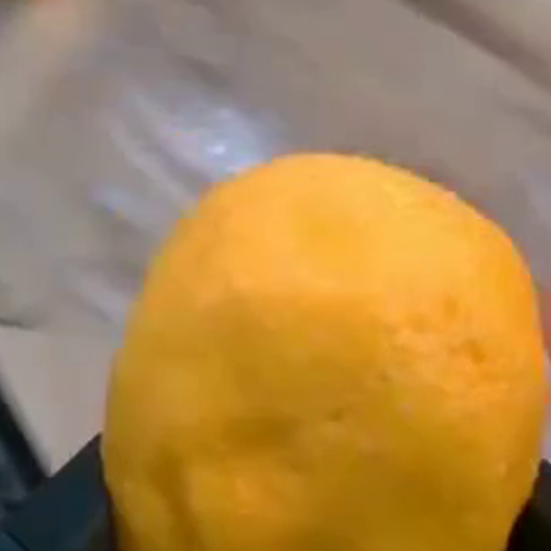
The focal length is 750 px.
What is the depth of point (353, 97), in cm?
38.9
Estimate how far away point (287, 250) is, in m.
0.076
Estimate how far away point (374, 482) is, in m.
0.074
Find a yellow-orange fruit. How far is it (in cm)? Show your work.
Pixel: (321, 529)
Opposite edges: (107, 421), (535, 475)
Span in the image = √((535 − 107)² + (475 − 421)²) = 431 px
Actual span ≈ 4.7 cm
Depth = focal length × actual span ÷ span in the image = 750 × 4.7 ÷ 431 = 8.2 cm
